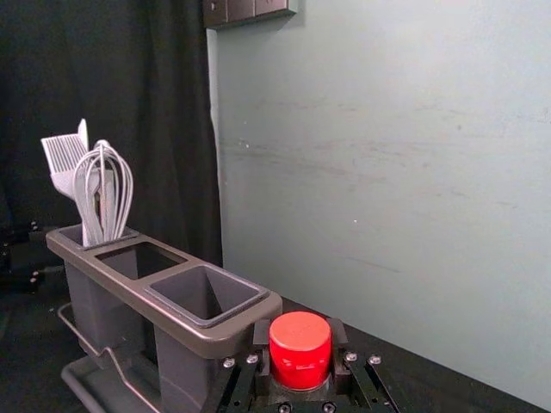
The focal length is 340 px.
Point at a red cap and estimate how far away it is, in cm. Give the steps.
Pixel: (300, 344)
Opposite edges: (300, 310), (302, 390)
Span in pixels = sqrt((302 - 300)^2 + (390 - 310)^2) = 80 px
Actual span: about 3.0 cm
Depth = focal length * actual span / span in pixels = 340 * 3.0 / 80 = 12.8 cm
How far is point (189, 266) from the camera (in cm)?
24.4
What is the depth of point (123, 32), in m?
0.763
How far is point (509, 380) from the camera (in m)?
0.626
